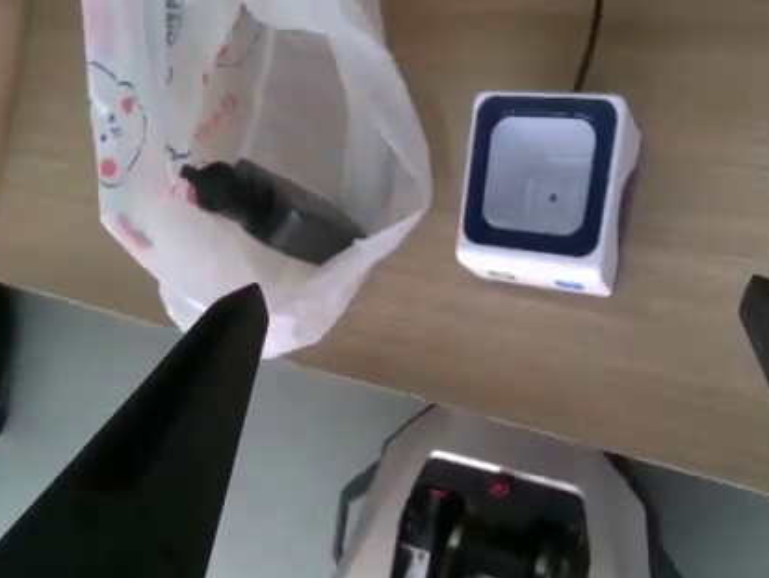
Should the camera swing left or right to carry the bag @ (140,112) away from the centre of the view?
Right.
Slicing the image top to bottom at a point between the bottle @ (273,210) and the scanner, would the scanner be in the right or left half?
Right.
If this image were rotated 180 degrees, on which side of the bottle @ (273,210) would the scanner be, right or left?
Left.
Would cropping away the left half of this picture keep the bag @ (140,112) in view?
No.
